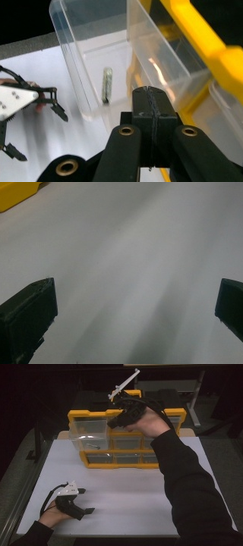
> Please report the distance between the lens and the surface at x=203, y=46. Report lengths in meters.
0.121 m
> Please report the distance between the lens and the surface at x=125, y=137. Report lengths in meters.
0.068 m
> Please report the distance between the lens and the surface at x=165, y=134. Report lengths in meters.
0.081 m
